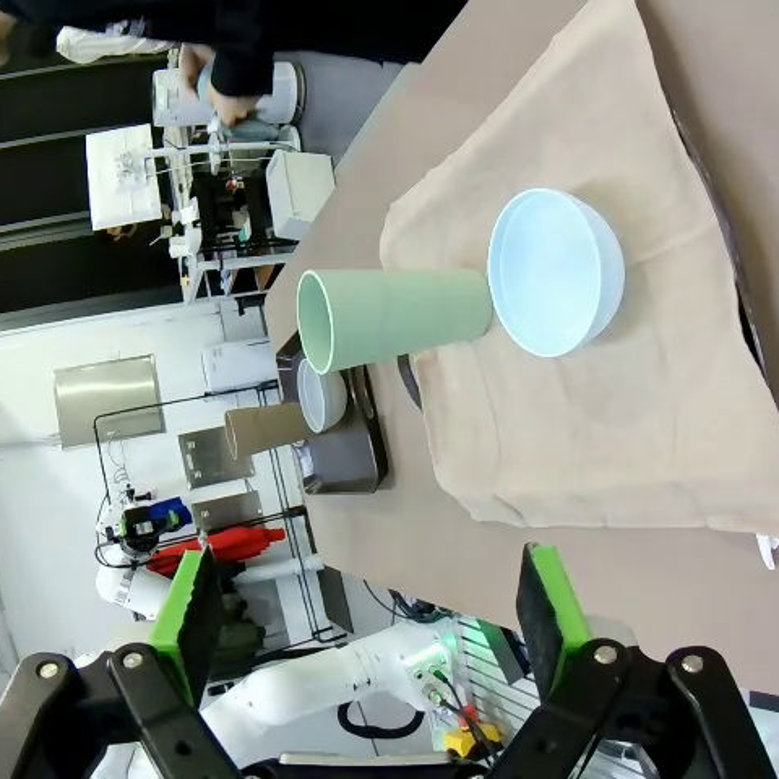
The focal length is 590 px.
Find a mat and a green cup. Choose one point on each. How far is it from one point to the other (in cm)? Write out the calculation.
Mat: at (614, 408), depth ~ 39.0 cm
Green cup: at (395, 317), depth ~ 46.3 cm
Difference in the image plane ~ 16.7 cm
Depth difference = 46.3 - 39.0 = 7.3 cm
Straight-line distance = sqrt(difference in the image plane**2 + depth difference**2) = sqrt(16.7**2 + 7.3**2) = 18.2 cm
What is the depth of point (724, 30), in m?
0.247
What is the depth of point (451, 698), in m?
0.972
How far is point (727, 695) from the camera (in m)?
0.080
